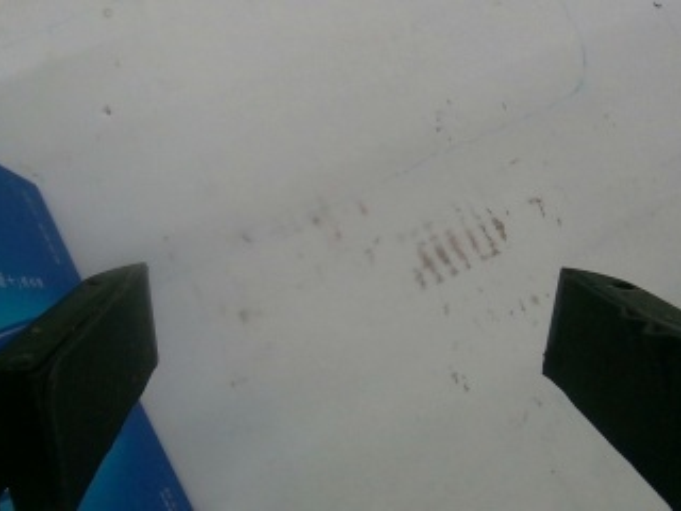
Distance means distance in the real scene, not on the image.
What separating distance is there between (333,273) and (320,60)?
144 millimetres

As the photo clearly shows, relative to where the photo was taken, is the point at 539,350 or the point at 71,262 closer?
the point at 71,262

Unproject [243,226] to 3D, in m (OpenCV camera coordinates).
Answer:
(-0.063, -0.019, 0.294)

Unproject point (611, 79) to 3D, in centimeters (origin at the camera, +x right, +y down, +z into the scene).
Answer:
(19.6, -12.7, 35.0)

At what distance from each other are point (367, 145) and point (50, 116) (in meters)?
0.206

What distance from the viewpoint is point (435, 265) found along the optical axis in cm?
31.5

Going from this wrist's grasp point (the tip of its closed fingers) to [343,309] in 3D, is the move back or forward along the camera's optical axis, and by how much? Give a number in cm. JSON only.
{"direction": "forward", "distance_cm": 18.8}

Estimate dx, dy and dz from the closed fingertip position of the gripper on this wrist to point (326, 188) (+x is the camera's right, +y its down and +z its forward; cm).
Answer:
(-1.0, -5.2, 19.2)

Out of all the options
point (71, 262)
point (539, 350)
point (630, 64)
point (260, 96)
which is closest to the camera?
point (71, 262)

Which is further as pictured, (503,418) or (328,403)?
(503,418)

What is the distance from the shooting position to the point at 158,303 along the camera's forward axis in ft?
0.924

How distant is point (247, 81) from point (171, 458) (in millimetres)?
246

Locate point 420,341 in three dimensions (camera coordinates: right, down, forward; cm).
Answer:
(5.2, 5.7, 31.0)

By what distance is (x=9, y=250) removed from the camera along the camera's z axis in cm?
19.6

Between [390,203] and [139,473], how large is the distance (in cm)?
21.7

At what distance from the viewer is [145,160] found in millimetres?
286

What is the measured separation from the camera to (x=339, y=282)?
11.92 inches

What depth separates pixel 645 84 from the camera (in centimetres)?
35.5

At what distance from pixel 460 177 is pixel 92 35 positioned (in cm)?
26.2

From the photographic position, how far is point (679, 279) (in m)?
0.348

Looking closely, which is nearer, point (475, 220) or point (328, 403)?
point (328, 403)

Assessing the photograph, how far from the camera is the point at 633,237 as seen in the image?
34.3cm

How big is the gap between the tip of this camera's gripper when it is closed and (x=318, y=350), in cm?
19.2

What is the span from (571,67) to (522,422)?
0.830 feet

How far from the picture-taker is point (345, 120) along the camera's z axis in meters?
0.312

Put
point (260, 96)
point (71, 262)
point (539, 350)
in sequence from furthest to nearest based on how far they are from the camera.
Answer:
1. point (539, 350)
2. point (260, 96)
3. point (71, 262)

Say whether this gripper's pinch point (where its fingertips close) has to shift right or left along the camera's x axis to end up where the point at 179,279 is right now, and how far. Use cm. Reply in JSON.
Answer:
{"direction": "left", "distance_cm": 10.2}
